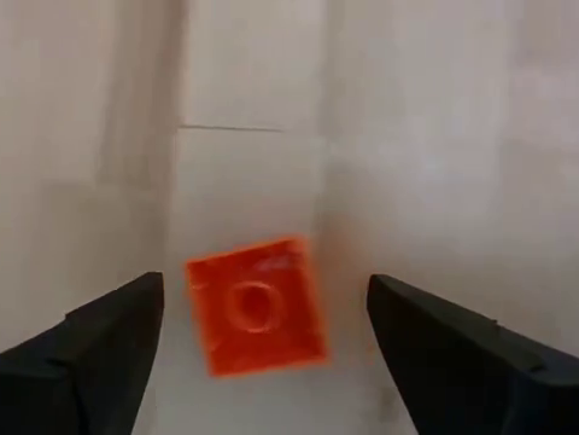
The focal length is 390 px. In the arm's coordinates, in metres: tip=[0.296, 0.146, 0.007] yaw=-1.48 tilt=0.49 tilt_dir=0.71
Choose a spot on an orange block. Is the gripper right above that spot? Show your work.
Orange block: pixel (253, 306)
Going straight down, the gripper lands at: (273, 285)
Error right in the picture ~ -0.003 m
Error up in the picture ~ -0.005 m
Picture right, in the arm's axes = (cos(yaw), sin(yaw)) = (cos(-1.48), sin(-1.48)) = (0.091, -0.996)
Picture up, in the arm's axes = (-sin(yaw), cos(yaw)) = (0.996, 0.091)
Move = error right * picture right + error up * picture up = -0.003 * (0.091, -0.996) + (-0.005) * (0.996, 0.091) = (-0.005, 0.003) m
Target = tip + move = (0.296, 0.146) + (-0.005, 0.003) = (0.291, 0.149) m
Length of the move = sqrt((-0.005)**2 + 0.003**2) = 0.006 m
Lined up (within 0.02 m)? 0.006 < 0.02, so yes
